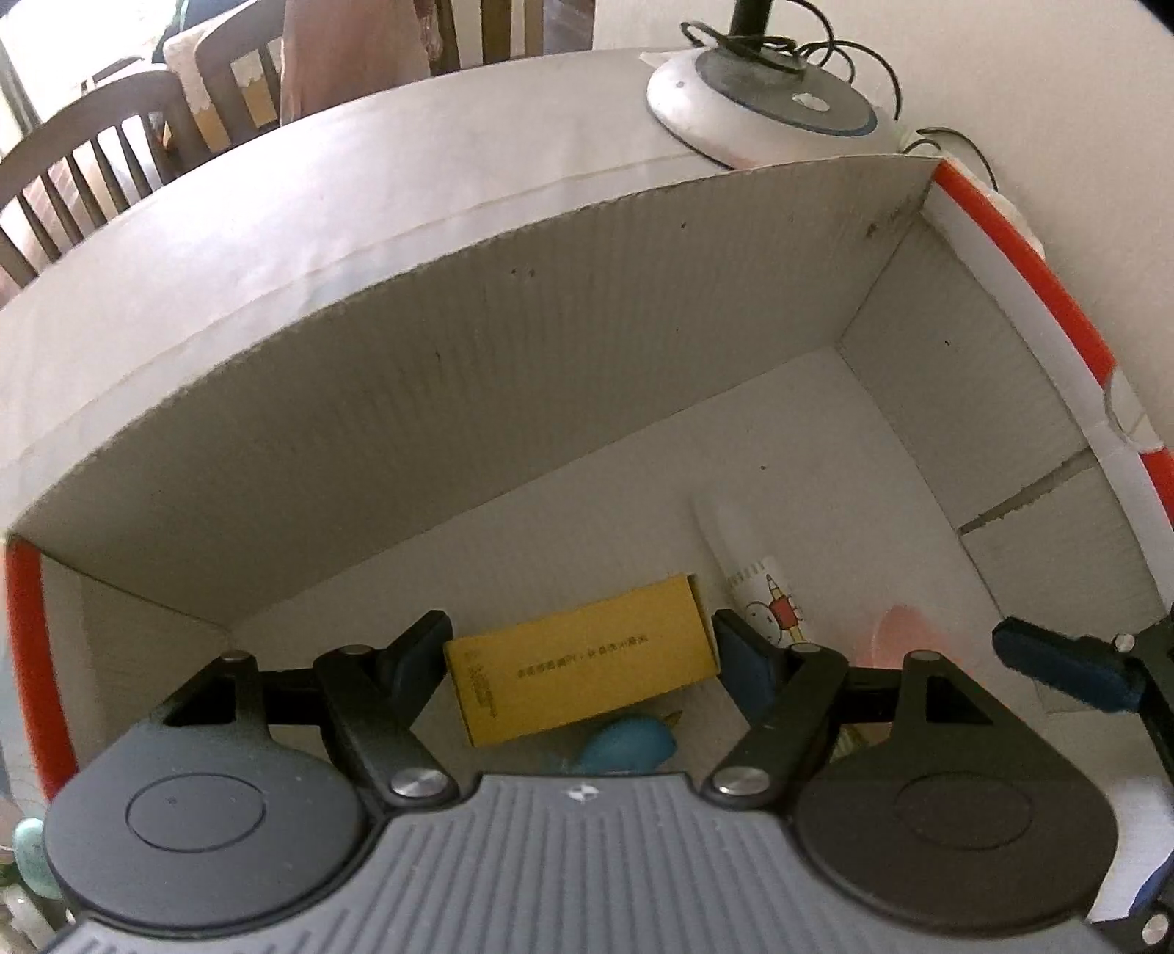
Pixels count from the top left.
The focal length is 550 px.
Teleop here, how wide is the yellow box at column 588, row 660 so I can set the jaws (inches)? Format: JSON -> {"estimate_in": 1.1}
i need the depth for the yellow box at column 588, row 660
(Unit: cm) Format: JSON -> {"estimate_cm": 13.6}
